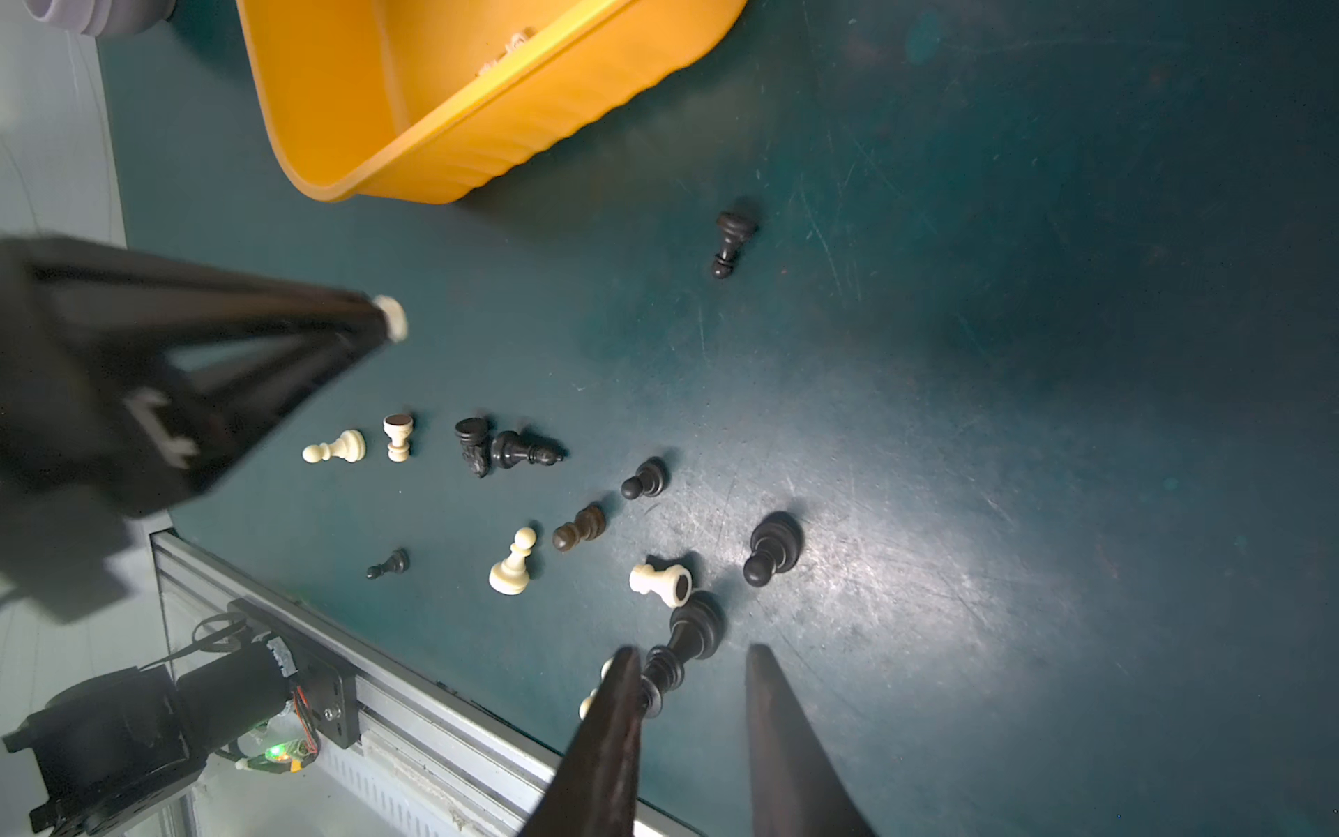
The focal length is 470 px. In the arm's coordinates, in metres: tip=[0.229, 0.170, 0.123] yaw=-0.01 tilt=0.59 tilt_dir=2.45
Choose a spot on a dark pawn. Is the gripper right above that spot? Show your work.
Dark pawn: at (778, 538)
Going straight down, the gripper lands at: (809, 513)
Gap right in the image ≈ -0.011 m
Gap up in the image ≈ -0.009 m
Image right, in the arm's axes = (cos(yaw), sin(yaw)) = (cos(-0.01), sin(-0.01)) = (1.000, -0.010)
Image up, in the arm's axes = (-sin(yaw), cos(yaw)) = (0.010, 1.000)
Move = gap right × image right + gap up × image up = -0.011 × (1.000, -0.010) + (-0.009) × (0.010, 1.000) = (-0.011, -0.009) m
New position = tip + move = (0.229, 0.170) + (-0.011, -0.009) = (0.218, 0.161) m
Length of the move = √((-0.011)² + (-0.009)²) = 0.014 m
Lined up (within 0.02 m)? 0.014 < 0.02, so yes
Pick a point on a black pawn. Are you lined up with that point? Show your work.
Black pawn: at (648, 483)
Going straight down, the gripper lands at: (809, 513)
Gap right in the image ≈ -0.073 m
Gap up in the image ≈ 0.005 m
Image right, in the arm's axes = (cos(yaw), sin(yaw)) = (cos(-0.01), sin(-0.01)) = (1.000, -0.010)
Image up, in the arm's axes = (-sin(yaw), cos(yaw)) = (0.010, 1.000)
Move = gap right × image right + gap up × image up = -0.073 × (1.000, -0.010) + 0.005 × (0.010, 1.000) = (-0.073, 0.006) m
New position = tip + move = (0.229, 0.170) + (-0.073, 0.006) = (0.156, 0.176) m
Length of the move = √((-0.073)² + 0.006²) = 0.073 m
Lined up (within 0.02 m)? 0.073 ≥ 0.02, so no
